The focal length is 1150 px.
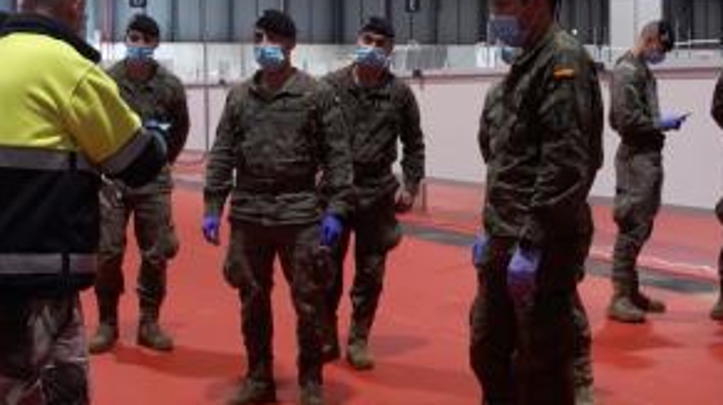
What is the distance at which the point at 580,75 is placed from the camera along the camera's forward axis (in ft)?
11.9

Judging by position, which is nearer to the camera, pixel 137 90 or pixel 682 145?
pixel 137 90

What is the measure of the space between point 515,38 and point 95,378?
3032 mm

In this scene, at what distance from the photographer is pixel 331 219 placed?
16.5 ft

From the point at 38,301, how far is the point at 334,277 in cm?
258

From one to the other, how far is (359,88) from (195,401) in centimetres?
194

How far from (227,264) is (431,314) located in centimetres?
254

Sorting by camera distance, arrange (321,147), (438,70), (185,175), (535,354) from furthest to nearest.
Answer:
(185,175)
(438,70)
(321,147)
(535,354)

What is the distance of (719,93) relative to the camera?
6.80 meters

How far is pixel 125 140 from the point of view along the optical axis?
311 cm

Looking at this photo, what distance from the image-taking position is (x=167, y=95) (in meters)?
6.22

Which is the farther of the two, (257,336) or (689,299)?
(689,299)

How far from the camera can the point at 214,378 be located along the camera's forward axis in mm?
5761

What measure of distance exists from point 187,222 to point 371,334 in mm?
6317

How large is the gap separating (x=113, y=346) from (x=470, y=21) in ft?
106

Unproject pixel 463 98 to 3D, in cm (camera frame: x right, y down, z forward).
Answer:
(120, -124, 1362)

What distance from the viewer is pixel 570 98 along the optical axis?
142 inches

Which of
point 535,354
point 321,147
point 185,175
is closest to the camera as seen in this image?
point 535,354

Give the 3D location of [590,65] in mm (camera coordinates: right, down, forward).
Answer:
(731, -438, 3692)

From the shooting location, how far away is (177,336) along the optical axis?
22.2 ft

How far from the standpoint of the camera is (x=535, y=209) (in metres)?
3.57

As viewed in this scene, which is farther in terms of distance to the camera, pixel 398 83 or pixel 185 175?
pixel 185 175

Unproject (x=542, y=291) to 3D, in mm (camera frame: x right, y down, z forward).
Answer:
(579, 285, 3716)
